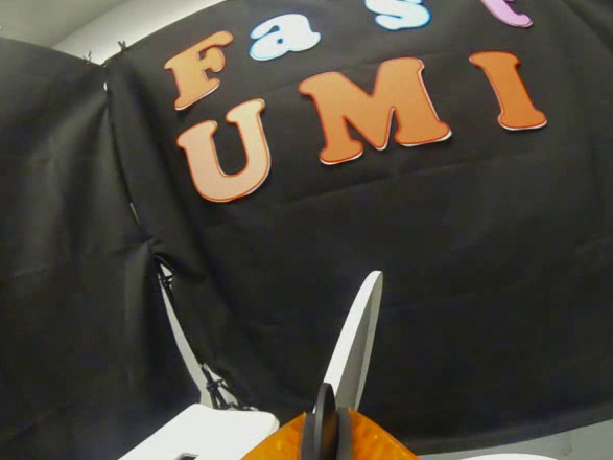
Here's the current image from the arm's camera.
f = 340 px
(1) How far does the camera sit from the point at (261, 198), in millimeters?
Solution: 1134 millimeters
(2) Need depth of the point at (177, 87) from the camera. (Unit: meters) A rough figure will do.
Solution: 1.17 meters
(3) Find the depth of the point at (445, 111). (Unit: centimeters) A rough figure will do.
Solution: 92 centimeters
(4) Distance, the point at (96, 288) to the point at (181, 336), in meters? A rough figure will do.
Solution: 0.44 meters
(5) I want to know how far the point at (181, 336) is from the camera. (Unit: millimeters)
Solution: 1246 millimeters
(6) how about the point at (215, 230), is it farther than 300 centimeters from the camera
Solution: no
